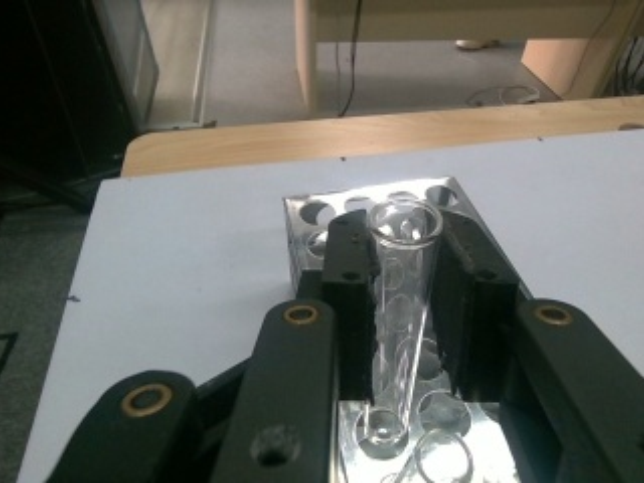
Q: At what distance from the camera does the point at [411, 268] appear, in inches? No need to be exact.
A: Depth: 4 in.
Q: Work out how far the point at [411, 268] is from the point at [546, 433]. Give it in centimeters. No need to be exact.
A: Close to 4 cm.
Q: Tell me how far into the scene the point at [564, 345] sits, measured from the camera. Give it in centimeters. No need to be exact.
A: I'd say 6 cm.
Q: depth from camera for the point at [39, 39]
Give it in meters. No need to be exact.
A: About 1.06 m from the camera.
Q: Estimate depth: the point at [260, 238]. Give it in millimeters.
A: Maybe 322 mm.
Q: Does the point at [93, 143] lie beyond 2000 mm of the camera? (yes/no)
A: no
